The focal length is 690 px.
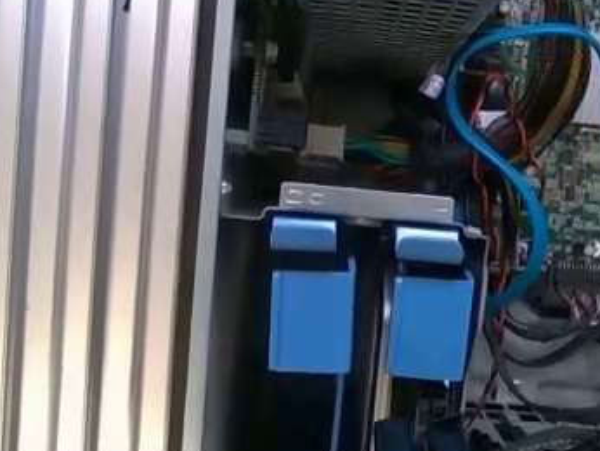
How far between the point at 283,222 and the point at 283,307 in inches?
0.85

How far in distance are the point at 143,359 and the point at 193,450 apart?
6.93 inches

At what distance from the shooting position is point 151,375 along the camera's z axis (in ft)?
1.10

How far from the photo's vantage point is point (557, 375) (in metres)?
0.32

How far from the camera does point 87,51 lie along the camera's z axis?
0.33 metres

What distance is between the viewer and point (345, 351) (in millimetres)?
175

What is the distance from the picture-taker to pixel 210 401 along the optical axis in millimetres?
184

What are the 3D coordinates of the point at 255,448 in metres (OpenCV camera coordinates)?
(-0.016, 0.083, 0.255)

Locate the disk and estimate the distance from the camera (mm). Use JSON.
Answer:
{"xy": [430, 330], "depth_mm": 173}

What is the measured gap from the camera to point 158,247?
1.095 feet

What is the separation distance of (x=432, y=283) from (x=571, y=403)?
7.48 inches

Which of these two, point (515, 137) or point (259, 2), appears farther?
point (515, 137)

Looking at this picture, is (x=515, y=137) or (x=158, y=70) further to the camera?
(x=158, y=70)

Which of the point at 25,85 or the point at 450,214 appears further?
the point at 25,85

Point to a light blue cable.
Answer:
[486,153]

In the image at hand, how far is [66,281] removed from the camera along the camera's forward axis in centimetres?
33.4

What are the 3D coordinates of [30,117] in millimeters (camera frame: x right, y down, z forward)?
(-125, -50, 332)

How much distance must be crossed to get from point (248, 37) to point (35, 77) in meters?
0.18

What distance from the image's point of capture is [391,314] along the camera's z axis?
0.573ft
